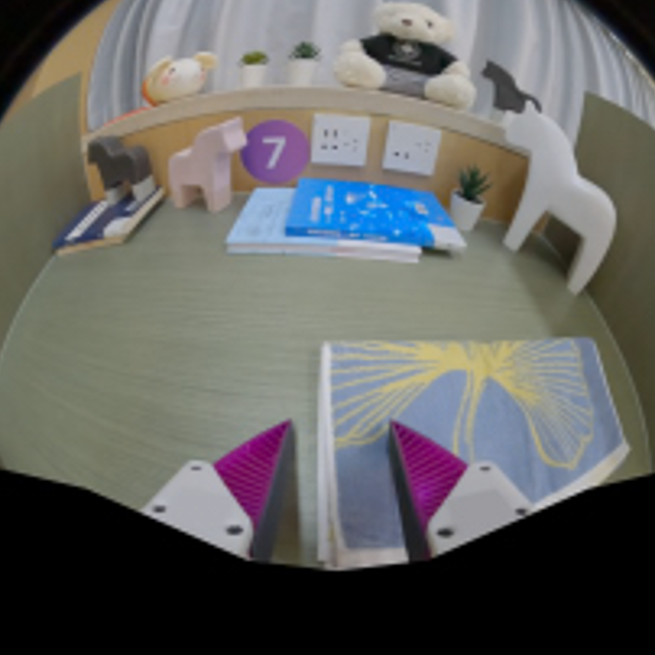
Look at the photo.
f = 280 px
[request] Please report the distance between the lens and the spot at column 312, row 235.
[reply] 33.7 cm
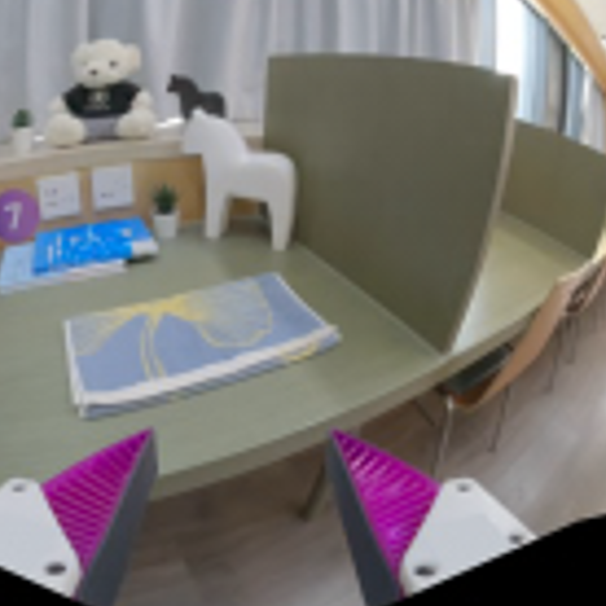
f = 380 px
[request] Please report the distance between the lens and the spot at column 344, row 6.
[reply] 106.8 cm
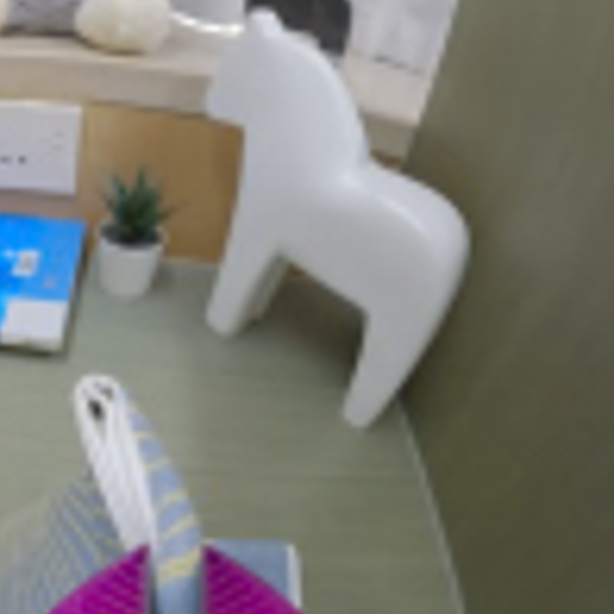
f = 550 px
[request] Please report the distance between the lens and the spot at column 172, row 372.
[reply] 43.0 cm
